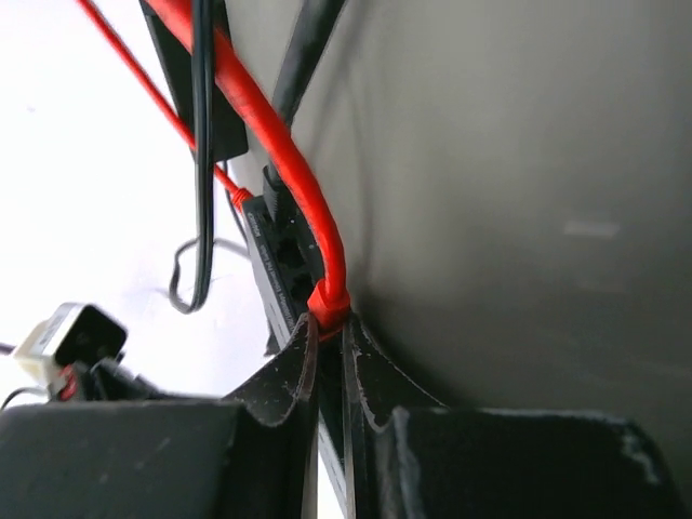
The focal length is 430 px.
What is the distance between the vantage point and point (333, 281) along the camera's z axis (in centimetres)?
12.2

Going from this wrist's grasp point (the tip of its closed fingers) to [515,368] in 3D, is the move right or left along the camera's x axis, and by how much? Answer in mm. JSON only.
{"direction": "right", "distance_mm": 32}

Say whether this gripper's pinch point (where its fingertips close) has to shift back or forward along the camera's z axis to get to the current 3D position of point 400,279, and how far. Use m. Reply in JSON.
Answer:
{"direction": "back", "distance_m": 0.042}

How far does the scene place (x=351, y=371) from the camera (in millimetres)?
93

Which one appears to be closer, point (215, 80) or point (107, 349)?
point (215, 80)

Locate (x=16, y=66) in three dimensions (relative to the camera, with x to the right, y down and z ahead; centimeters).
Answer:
(-37.0, -22.1, 47.1)

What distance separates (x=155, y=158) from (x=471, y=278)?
52.0 centimetres

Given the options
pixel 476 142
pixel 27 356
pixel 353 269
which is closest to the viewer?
pixel 476 142

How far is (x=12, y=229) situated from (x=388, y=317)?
1.730ft

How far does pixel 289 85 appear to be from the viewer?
0.328 feet

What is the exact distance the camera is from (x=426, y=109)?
0.231 feet

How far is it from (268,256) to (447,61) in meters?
0.118

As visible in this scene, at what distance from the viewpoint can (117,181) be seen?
50.0 centimetres

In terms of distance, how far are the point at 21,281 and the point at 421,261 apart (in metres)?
0.548

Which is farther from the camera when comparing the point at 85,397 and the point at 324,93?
the point at 85,397

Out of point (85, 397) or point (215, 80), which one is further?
point (85, 397)

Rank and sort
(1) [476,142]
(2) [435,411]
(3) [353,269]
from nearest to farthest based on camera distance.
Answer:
(2) [435,411], (1) [476,142], (3) [353,269]

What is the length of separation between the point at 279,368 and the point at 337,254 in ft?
0.116

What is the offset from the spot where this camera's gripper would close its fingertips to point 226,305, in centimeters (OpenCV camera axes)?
(-14.7, 3.3, 38.7)

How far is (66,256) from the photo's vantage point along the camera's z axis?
49.0cm

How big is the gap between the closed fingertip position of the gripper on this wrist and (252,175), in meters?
0.187

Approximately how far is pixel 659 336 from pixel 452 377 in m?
0.056

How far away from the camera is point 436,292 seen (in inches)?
3.53

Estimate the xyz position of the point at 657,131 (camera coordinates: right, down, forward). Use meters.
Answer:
(0.028, -0.012, 0.037)

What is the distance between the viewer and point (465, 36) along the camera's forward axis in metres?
0.056

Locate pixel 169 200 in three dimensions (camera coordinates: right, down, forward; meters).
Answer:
(-0.216, -0.076, 0.515)

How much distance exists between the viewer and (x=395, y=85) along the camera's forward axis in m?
0.077
